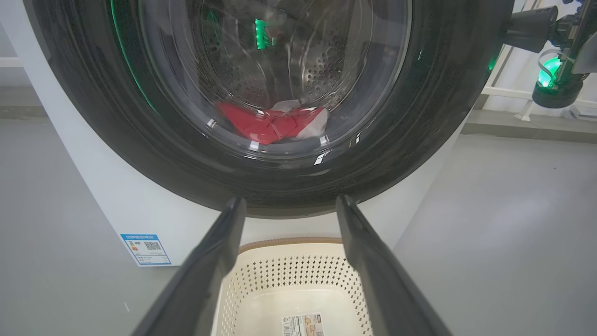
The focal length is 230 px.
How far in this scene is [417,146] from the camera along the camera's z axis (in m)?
0.32

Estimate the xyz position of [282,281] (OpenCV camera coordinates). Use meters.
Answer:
(-0.035, 0.226, 0.506)

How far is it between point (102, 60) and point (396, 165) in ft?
1.27

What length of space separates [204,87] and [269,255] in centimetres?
32.2

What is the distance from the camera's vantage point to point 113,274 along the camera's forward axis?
0.51m

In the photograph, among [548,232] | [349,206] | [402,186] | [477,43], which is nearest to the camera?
[349,206]

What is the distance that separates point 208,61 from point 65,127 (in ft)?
0.69

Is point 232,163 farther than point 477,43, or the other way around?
point 232,163

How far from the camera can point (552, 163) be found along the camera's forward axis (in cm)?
113.6

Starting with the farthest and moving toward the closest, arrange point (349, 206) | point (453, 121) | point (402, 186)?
point (402, 186)
point (453, 121)
point (349, 206)

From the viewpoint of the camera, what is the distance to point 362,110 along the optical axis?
342 millimetres

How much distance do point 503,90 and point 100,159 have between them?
1994mm

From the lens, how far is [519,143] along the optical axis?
129.9 centimetres

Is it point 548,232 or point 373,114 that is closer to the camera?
point 373,114

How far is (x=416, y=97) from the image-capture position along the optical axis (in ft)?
0.95

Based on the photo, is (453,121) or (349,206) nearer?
(349,206)

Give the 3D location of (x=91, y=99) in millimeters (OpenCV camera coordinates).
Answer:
(-228, -90, 240)

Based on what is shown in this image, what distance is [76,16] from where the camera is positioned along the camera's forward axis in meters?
0.20

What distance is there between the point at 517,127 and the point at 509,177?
1.941 ft

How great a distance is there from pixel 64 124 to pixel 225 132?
0.21 meters

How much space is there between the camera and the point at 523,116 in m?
1.42

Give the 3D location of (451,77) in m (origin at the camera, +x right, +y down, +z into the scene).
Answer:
(0.184, -0.124, 0.266)

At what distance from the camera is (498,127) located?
1329 millimetres
